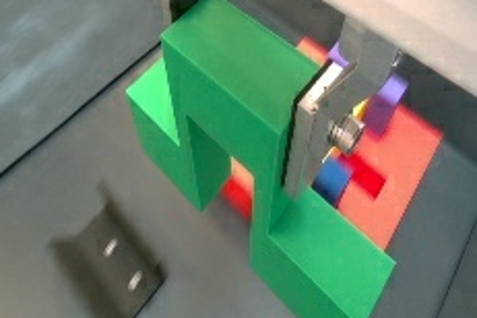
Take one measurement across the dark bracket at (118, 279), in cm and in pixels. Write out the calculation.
Actual span ~ 12.1 cm
Endpoints: (82, 229), (141, 311)
Apparent span = sqrt((141 - 82)**2 + (311 - 229)**2) = 101 px
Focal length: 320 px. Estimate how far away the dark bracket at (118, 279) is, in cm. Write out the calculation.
Depth = focal length * actual span / apparent span = 320 * 12.1 / 101 = 38.3 cm
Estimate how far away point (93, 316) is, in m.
0.36
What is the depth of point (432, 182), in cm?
47.7
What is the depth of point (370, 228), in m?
0.39
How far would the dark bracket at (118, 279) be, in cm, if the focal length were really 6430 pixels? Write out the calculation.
Depth = focal length * actual span / apparent span = 6430 * 12.1 / 101 = 770.3 cm
